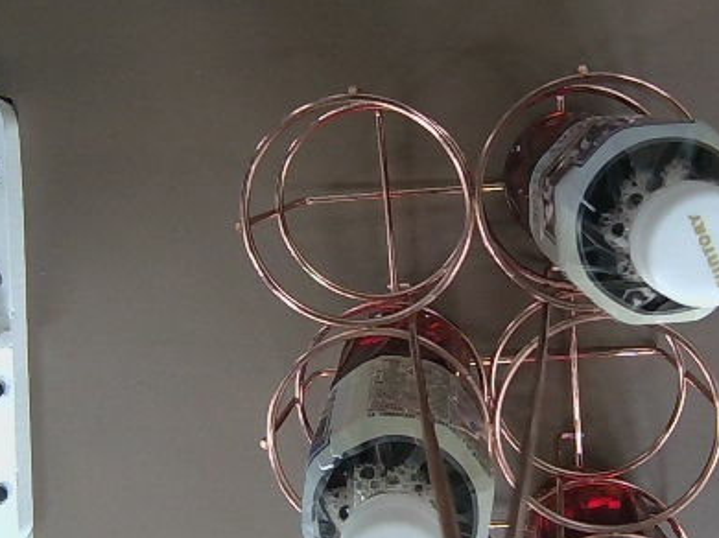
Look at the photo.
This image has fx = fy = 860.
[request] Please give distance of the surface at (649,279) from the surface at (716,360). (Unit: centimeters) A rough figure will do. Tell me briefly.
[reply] A straight line from the surface at (649,279) to the surface at (716,360) would be 23cm long.
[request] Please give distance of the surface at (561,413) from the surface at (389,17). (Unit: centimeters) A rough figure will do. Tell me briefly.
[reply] A straight line from the surface at (561,413) to the surface at (389,17) would be 22cm long.
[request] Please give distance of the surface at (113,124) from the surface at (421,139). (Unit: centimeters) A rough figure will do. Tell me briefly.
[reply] A straight line from the surface at (113,124) to the surface at (421,139) would be 16cm long.
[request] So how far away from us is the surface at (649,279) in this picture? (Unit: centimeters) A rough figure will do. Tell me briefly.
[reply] The surface at (649,279) has a depth from the camera of 21cm.
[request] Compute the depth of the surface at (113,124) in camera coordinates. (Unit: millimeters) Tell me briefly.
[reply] The range from the camera to the surface at (113,124) is 464mm.
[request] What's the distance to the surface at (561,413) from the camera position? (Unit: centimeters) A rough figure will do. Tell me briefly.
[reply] The surface at (561,413) appears at a camera distance of 43cm.
